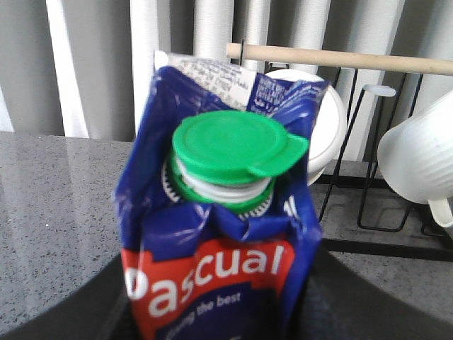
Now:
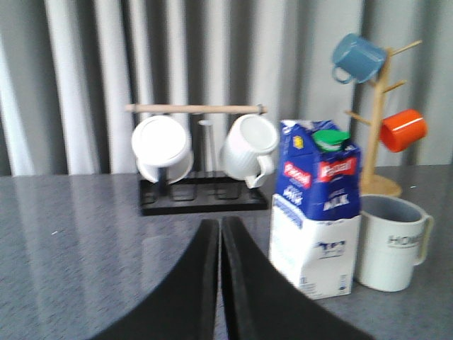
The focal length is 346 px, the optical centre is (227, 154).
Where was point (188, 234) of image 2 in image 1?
hidden
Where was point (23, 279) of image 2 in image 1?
out of view
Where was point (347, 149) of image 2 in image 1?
out of view
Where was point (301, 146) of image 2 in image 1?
out of view
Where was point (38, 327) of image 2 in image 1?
out of view
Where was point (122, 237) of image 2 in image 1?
hidden
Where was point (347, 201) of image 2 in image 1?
out of view
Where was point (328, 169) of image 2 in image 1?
out of view
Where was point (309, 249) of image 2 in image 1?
out of view
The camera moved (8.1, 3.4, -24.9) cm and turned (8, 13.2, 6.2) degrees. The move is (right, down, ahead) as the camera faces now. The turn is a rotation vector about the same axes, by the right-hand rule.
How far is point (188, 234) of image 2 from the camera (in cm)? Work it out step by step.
Same point in image 1: hidden, so can't triangulate
Depth ≈ 52.5 cm
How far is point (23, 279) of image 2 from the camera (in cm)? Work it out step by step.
Same point in image 1: out of view, so can't triangulate
Depth ≈ 41.3 cm
